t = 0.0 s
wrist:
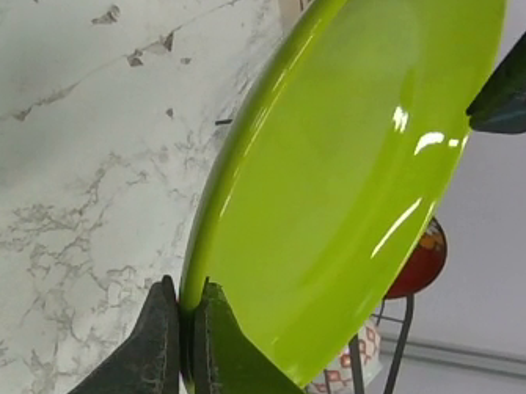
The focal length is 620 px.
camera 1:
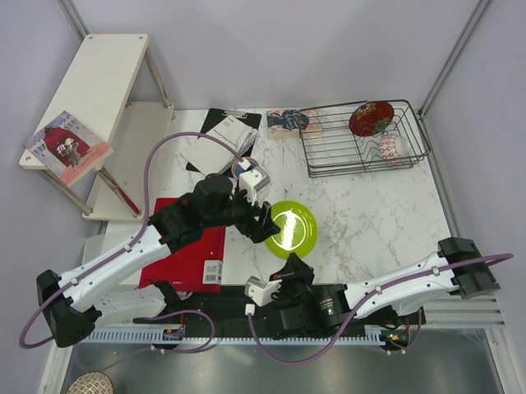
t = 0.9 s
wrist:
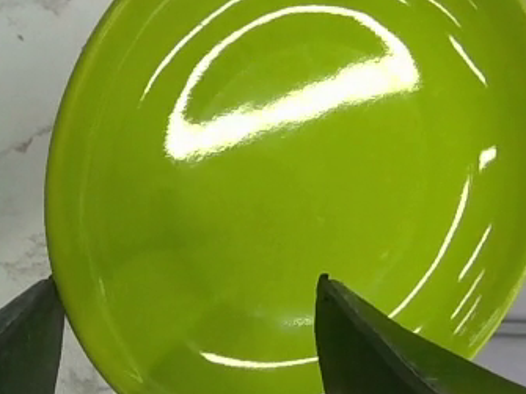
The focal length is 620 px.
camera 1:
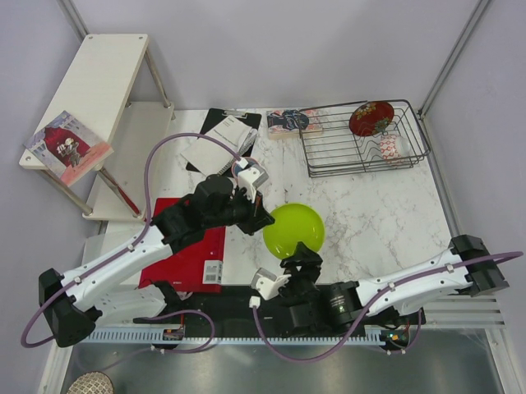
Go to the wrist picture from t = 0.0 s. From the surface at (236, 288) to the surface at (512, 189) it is 70.7 cm.
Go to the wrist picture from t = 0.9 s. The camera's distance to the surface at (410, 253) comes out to 19.9 cm.
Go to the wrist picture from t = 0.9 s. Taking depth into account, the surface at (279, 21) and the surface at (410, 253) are 8.4 cm apart.
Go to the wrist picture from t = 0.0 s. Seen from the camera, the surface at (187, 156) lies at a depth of 48.3 cm.
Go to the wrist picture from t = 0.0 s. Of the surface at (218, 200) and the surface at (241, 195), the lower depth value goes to the surface at (218, 200).
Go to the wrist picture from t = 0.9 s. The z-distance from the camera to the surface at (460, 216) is 20.1 cm.
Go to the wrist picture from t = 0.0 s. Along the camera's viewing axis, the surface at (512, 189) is 79.9 cm out.
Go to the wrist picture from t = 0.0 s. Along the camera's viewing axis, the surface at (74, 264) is 36.3 cm out.
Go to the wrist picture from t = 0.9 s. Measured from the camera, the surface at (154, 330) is 16.0 cm away.
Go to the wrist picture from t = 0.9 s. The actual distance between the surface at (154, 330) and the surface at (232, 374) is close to 2.8 cm.
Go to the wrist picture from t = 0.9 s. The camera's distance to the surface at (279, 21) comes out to 16.3 cm.
